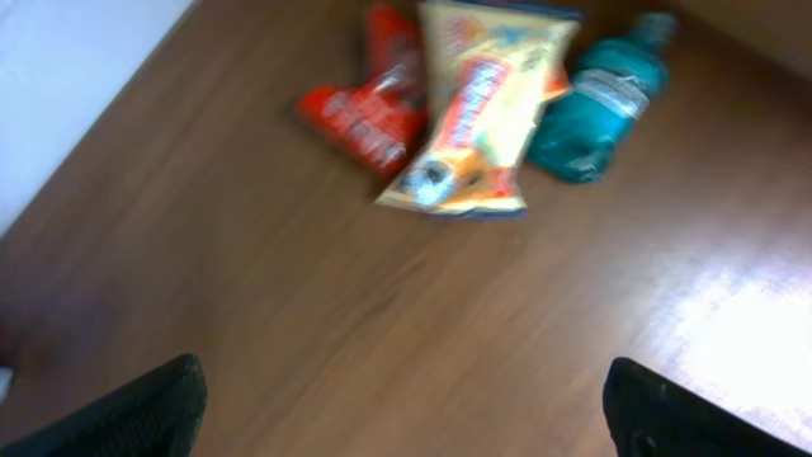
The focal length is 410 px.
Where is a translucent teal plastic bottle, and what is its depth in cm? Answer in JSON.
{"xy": [622, 74], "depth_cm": 38.5}
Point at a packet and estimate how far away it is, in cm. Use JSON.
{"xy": [497, 43], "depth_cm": 37.4}
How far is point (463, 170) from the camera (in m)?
0.372
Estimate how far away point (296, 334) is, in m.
0.437
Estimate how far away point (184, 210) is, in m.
0.476
